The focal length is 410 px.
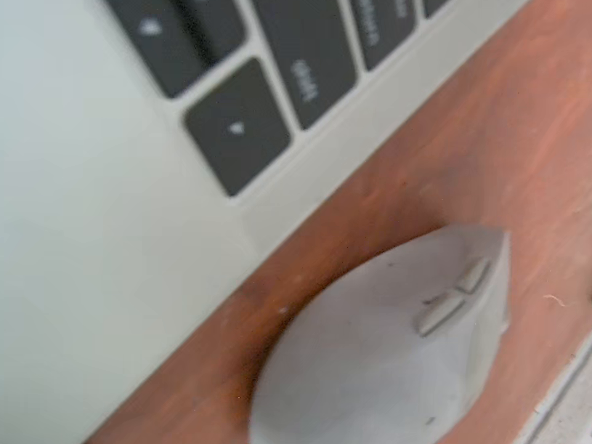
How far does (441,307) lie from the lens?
0.107m

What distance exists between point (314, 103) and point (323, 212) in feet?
0.104

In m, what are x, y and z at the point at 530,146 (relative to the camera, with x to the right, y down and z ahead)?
(0.103, -0.030, 0.179)

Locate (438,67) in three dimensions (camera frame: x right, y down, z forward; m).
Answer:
(0.037, -0.036, 0.108)

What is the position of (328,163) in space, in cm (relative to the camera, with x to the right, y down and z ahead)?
(0.8, -1.2, 9.6)

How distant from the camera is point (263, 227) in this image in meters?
0.091

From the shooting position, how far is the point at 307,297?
119mm

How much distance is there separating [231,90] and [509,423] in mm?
458

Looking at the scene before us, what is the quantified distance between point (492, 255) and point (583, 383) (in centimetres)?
46.3

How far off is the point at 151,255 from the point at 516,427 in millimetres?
493

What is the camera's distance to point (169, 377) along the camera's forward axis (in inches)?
3.85

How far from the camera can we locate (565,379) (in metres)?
0.460

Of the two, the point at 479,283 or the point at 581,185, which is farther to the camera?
the point at 581,185

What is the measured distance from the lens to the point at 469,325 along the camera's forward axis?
10.5 centimetres

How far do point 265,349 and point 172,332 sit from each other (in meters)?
0.036

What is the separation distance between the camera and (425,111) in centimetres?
12.1

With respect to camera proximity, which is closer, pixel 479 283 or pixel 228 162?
pixel 228 162

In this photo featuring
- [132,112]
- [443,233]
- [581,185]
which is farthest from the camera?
[581,185]

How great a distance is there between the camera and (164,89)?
0.067 meters

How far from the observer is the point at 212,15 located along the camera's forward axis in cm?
6.7

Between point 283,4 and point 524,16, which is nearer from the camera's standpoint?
point 283,4

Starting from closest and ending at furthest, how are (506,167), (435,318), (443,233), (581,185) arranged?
(435,318), (443,233), (506,167), (581,185)

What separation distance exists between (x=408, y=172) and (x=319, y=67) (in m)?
0.055
